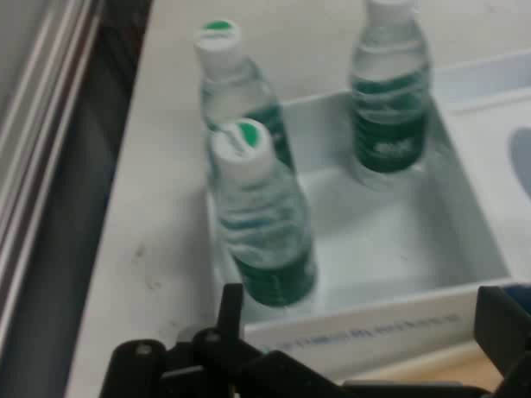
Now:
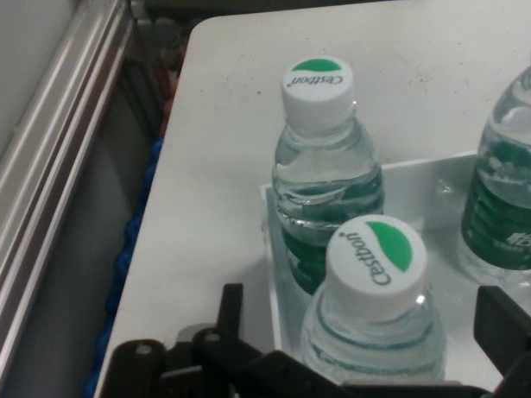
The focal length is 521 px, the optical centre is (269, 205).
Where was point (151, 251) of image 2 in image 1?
[127, 181]
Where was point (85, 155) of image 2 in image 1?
[71, 112]
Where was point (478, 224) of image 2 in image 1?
[360, 142]
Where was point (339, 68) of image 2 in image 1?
[231, 27]
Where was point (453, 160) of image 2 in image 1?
[344, 95]
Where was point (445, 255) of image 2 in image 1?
[349, 170]
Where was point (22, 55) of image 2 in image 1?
[11, 26]
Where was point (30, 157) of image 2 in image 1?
[25, 115]
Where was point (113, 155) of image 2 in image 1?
[98, 113]
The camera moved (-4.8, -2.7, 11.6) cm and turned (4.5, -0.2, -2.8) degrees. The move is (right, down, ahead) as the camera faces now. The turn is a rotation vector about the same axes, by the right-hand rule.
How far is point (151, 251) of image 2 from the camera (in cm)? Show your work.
In image 1: (127, 181)
Lens distortion: small
Corrected for the turn = (127, 181) rotated by (-4.5, 0.2, 2.8) degrees = (129, 215)
Parallax in y = 215 − 251 = -36 px
Pixels from centre = 215 − 205 = 10 px
Depth = (focal length × move down − pixels from centre × move ahead) ÷ parallax = (521 × (-2.7) − 10 × 11.6) ÷ (-36) = (-1406.7 − 116) ÷ (-36) = -1522.7 ÷ (-36) = 42.3 cm
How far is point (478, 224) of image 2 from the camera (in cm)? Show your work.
In image 1: (360, 142)
Lens distortion: small
Corrected for the turn = (360, 142) rotated by (-4.5, 0.2, 2.8) degrees = (363, 188)
Parallax in x = 363 − 478 = -115 px
Pixels from centre = 363 − 269 = 94 px
Depth = (focal length × move right − pixels from centre × move ahead) ÷ parallax = (521 × (-4.8) − 94 × 11.6) ÷ (-115) = (-2500.8 − 1090.4) ÷ (-115) = -3591.2 ÷ (-115) = 31.2 cm
